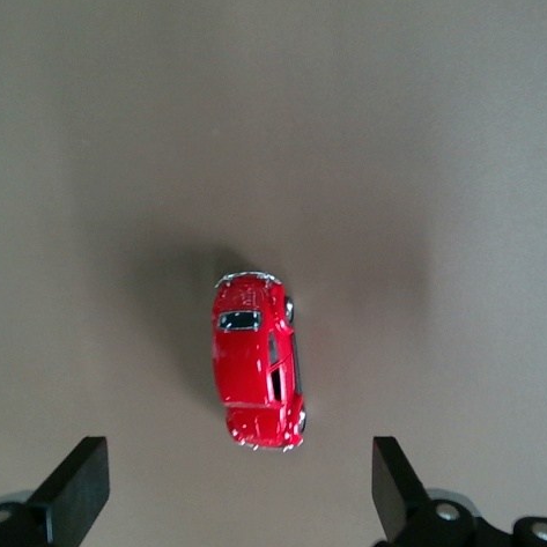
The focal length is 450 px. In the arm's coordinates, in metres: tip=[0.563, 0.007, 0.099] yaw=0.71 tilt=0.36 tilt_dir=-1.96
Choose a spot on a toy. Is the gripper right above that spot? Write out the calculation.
Toy: at (254, 345)
Where the gripper would land: (311, 336)
Error right in the picture ≈ -0.022 m
Error up in the picture ≈ 0.006 m (as if seen from straight overhead; perspective puts the point's pixel below the landing spot)
Picture right, in the arm's axes = (cos(yaw), sin(yaw)) = (cos(0.71), sin(0.71)) = (0.758, 0.652)
Picture up, in the arm's axes = (-sin(yaw), cos(yaw)) = (-0.652, 0.758)
Move = error right × picture right + error up × picture up = -0.022 × (0.758, 0.652) + 0.006 × (-0.652, 0.758) = (-0.021, -0.010) m
Goal = tip + move = (0.563, 0.007) + (-0.021, -0.010) = (0.542, -0.003) m
Length of the move = √((-0.021)² + (-0.010)²) = 0.023 m
Lined up (within 0.02 m)? 0.023 ≥ 0.02, so no
